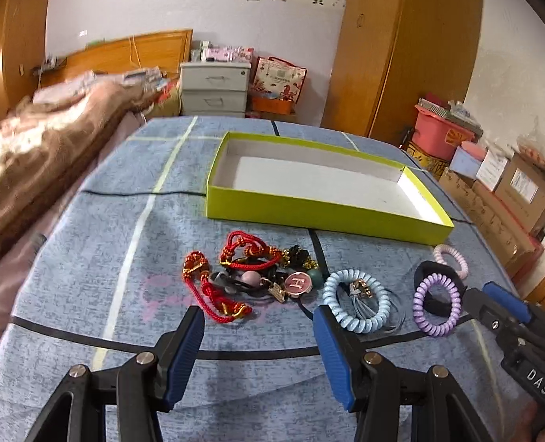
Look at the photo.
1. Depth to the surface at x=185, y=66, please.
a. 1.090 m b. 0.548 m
a
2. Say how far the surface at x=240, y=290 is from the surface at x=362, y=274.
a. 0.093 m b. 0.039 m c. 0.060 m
a
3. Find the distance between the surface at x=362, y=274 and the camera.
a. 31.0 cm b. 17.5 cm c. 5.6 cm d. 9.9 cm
b
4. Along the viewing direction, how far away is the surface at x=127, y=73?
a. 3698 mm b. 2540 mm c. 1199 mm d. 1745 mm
c
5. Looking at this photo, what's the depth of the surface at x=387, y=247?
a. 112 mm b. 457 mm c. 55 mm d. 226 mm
d
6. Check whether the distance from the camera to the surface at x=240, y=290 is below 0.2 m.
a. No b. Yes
b
